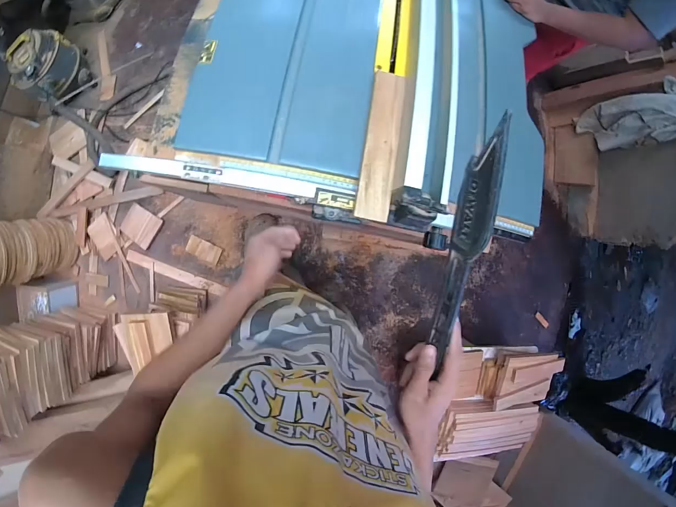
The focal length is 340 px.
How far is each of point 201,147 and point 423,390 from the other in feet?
1.548

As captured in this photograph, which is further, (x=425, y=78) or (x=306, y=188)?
(x=306, y=188)

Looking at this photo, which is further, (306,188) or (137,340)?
(137,340)

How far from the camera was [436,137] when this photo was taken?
52.7 cm

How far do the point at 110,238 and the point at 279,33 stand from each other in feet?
3.922

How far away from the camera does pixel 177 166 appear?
1.590ft

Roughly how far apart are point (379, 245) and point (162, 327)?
910 mm

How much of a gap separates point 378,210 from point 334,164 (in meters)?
0.100

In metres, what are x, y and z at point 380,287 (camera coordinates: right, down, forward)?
(0.181, 0.146, 1.430)

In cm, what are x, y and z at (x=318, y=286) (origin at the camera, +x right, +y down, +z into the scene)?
(-8.0, 13.4, 138.2)

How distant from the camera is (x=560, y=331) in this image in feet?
5.412

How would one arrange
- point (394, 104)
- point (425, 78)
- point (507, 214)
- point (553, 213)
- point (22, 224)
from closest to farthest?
point (425, 78) < point (394, 104) < point (507, 214) < point (22, 224) < point (553, 213)

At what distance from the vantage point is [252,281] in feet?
1.586

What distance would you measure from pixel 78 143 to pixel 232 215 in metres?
0.820

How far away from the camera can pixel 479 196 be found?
297 millimetres

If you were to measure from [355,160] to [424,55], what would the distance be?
20.6 centimetres

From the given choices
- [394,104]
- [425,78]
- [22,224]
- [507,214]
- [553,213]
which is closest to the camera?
[425,78]

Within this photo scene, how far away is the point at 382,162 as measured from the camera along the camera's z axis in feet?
1.643

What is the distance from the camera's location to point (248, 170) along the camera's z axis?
0.504 meters

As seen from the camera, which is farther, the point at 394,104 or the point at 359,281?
the point at 359,281

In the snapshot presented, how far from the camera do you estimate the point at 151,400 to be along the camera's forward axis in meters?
0.327

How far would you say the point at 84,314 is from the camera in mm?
1043

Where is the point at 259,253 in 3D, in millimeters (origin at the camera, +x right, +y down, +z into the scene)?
(-118, -1, 496)
